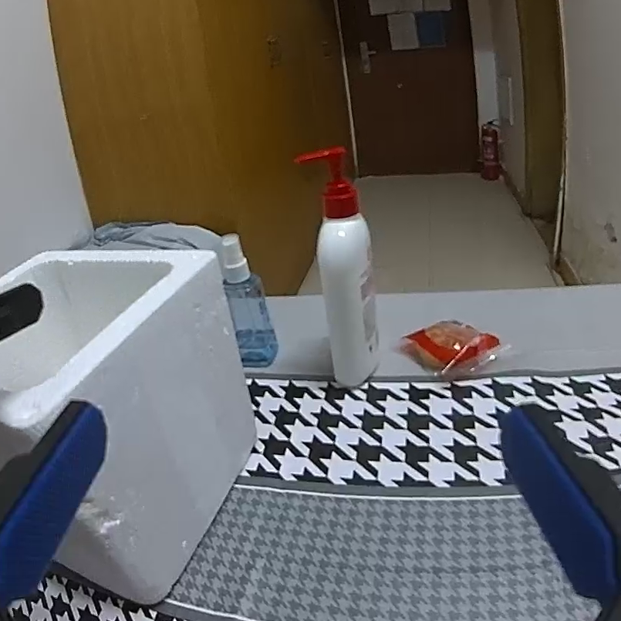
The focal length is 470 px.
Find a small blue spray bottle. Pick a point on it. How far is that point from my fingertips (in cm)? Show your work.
Where the fingertips would meet: pixel (306, 399), depth ≈ 12.9 cm
Small blue spray bottle: pixel (244, 288), depth ≈ 43.2 cm
Forward = object depth − fingertip depth = 43.2 − 12.9 = 30.3 cm
Right of the fingertips ≈ -5.5 cm
Down from the fingertips ≈ -1.8 cm
Straight-line distance = √(forward² + right² + down²) = √(30.3² + (-5.5)² + (-1.8)²) = 30.8 cm
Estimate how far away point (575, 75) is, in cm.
153.7
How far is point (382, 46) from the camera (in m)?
3.44
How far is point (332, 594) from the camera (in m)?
0.23
